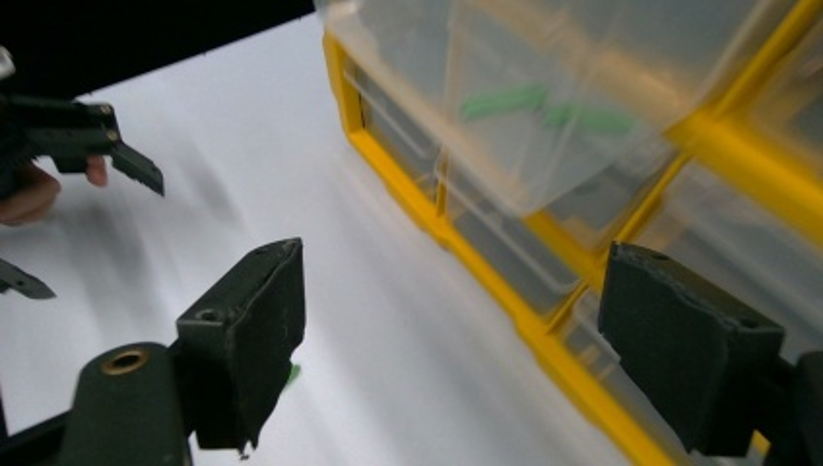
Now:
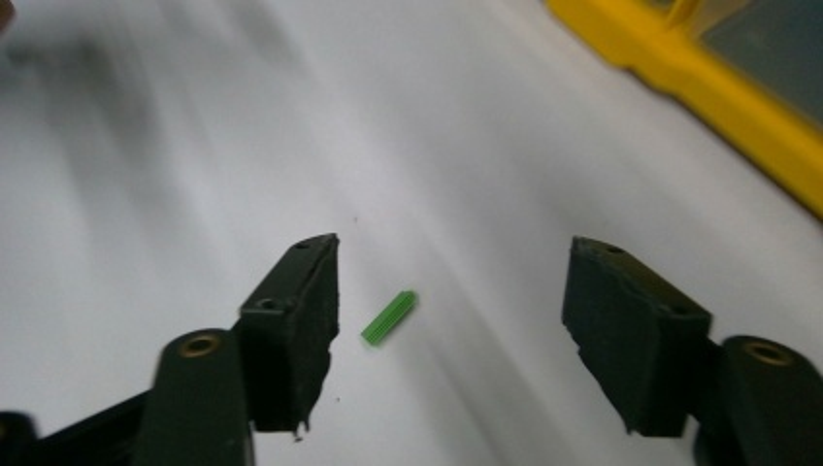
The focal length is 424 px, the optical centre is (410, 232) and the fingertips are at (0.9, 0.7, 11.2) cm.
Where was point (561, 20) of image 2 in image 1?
[394, 197]
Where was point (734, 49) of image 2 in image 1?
[464, 232]
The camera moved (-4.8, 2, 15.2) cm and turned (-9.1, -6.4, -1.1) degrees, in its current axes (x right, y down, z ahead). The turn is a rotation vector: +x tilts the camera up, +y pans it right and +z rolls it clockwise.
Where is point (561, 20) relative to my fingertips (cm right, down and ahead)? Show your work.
In image 1: (394, 197)
Lens distortion: small
Corrected for the turn = (394, 197) rotated by (9.1, 6.4, 1.1) degrees = (443, 128)
Shift in x = 443 − 561 = -118 px
Pixels from centre = 443 − 410 = 33 px
Depth = (focal length × move right − pixels from centre × move ahead) / shift = (424 × (-4.8) − 33 × 15.2) / (-118) = (-2035.2 − 501.6) / (-118) = -2536.8 / (-118) = 21.5 cm
Right of the camera ≈ 7.7 cm
Down from the camera ≈ -10.9 cm
Offset = (right, down, depth) − fingertips = (7.7, -10.9, 21.5) − (0.9, 0.7, 11.2) = (6.8, -11.6, 10.3) cm
If I closed now, would that point be between the fingertips? no
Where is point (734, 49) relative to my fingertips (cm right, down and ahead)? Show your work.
In image 1: (464, 232)
Lens distortion: small
Corrected for the turn = (464, 232) rotated by (9.1, 6.4, 1.1) degrees = (515, 165)
Shift in x = 515 − 734 = -219 px
Pixels from centre = 515 − 410 = 105 px
Depth = (focal length × move right − pixels from centre × move ahead) / shift = (424 × (-4.8) − 105 × 15.2) / (-219) = (-2035.2 − 1596) / (-219) = -3631.2 / (-219) = 16.6 cm
Right of the camera ≈ 12.8 cm
Down from the camera ≈ -7.3 cm
Offset = (right, down, depth) − fingertips = (12.8, -7.3, 16.6) − (0.9, 0.7, 11.2) = (11.9, -8.0, 5.4) cm
If I closed now, would that point be between the fingertips? no
